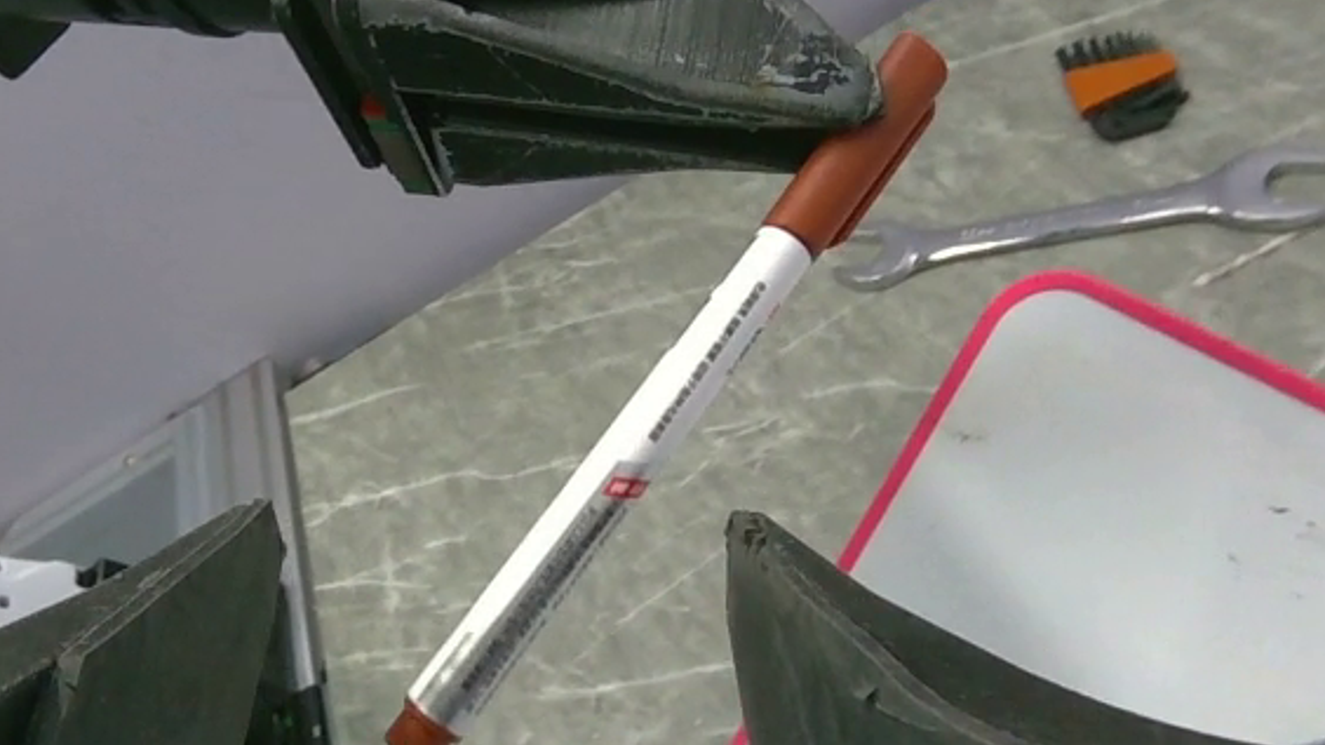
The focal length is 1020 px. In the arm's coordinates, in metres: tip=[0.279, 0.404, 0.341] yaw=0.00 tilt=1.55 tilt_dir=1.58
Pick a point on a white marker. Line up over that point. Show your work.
White marker: pixel (649, 431)
Spot straight below the gripper: (525, 559)
Gap right in the image ≈ 0.022 m
Gap up in the image ≈ 0.016 m
Image right, in the arm's axes = (cos(yaw), sin(yaw)) = (cos(0.00), sin(0.00)) = (1.000, 0.000)
Image up, in the arm's axes = (-sin(yaw), cos(yaw)) = (0.000, 1.000)
Move = gap right × image right + gap up × image up = 0.022 × (1.000, 0.000) + 0.016 × (0.000, 1.000) = (0.022, 0.016) m
New position = tip + move = (0.279, 0.404) + (0.022, 0.016) = (0.301, 0.420) m
Length of the move = √(0.022² + 0.016²) = 0.027 m
Lined up already (within 0.02 m)? 0.027 ≥ 0.02, so no
